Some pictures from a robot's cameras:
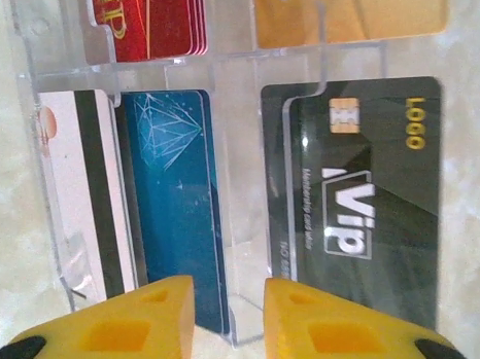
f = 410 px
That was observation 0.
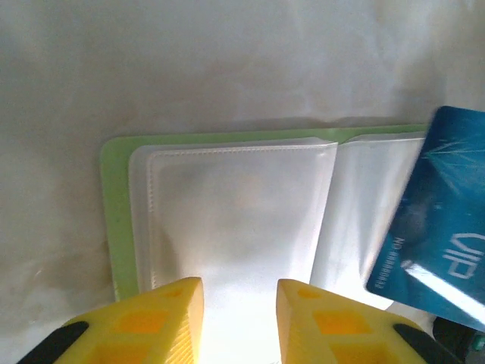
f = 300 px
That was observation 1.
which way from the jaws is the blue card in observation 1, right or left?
right
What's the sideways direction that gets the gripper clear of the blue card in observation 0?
right
